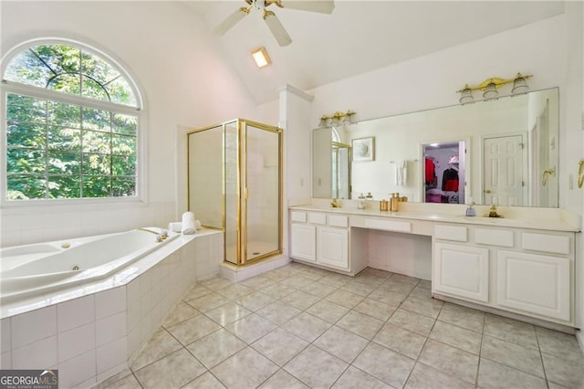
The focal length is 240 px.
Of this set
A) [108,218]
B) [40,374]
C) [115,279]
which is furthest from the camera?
[108,218]

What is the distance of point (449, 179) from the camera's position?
273 cm

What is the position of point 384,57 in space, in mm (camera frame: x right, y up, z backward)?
(1189, 1763, -3090)

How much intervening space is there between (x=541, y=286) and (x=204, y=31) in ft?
16.4

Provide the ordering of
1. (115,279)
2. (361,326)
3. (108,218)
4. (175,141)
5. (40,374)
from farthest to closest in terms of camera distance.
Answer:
(175,141), (108,218), (361,326), (115,279), (40,374)

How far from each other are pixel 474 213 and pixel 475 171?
0.47 meters

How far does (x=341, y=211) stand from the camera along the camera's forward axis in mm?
3045

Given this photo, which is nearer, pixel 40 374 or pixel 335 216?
pixel 40 374

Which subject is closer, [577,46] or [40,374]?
[40,374]

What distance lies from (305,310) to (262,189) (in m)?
1.87

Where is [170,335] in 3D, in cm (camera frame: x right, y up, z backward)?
(-93, -107, -183)

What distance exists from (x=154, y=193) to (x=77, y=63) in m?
1.62

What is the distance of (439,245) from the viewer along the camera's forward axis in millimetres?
2340

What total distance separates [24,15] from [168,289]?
2.93 metres

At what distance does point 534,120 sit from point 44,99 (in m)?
4.85

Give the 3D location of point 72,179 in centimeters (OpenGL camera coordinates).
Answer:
(-241, 17, -264)

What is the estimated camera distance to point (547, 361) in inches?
61.6

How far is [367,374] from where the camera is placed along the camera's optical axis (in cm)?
145

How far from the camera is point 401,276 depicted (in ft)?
10.1

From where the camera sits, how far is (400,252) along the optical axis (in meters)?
3.14

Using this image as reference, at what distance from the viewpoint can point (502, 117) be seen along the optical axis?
2463 millimetres

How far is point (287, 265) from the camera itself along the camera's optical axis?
137 inches
